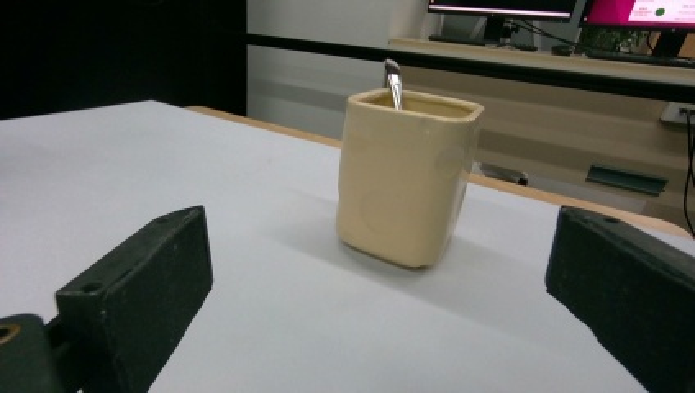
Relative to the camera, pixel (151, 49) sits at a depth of 54.4 in.
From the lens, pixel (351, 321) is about 7.8 in away.
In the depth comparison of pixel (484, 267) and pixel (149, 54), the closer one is pixel (484, 267).
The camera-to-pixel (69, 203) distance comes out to 11.4 in.
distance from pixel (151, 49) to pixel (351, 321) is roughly 60.9 in
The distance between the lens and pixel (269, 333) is 7.4 in.
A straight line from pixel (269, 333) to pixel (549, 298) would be 7.0 in long.
